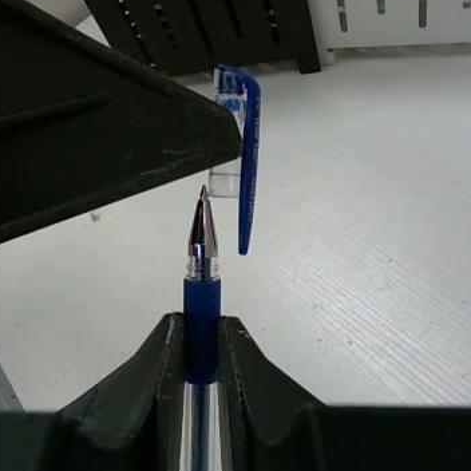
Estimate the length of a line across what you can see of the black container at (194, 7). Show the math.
Actual size ≈ 18.6 cm
Edge pixels: (89, 5), (307, 3)
Size in pixels = sqrt((307 - 89)^2 + (5 - 3)^2) = 218 px
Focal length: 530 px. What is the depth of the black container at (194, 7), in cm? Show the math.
Depth = focal length * actual size / size in pixels = 530 * 18.6 / 218 = 45.2 cm
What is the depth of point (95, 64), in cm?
12.1
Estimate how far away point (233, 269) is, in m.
0.401
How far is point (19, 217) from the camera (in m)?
0.116
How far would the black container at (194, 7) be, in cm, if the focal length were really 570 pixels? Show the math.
Depth = focal length * actual size / size in pixels = 570 * 18.6 / 218 = 48.6 cm
